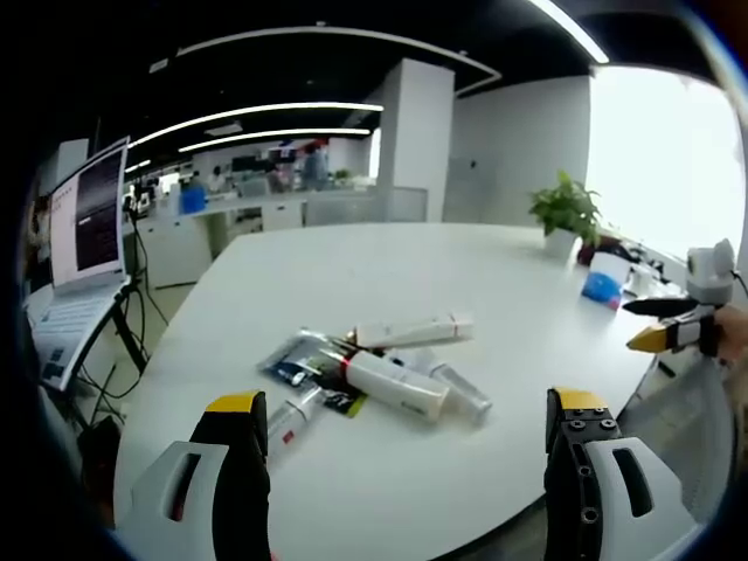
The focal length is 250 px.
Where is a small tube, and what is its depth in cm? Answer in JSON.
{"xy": [450, 326], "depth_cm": 38.6}
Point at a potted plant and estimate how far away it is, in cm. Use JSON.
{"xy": [567, 213], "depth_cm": 78.2}
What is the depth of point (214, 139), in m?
3.938
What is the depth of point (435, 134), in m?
2.466
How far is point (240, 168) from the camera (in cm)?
410.4
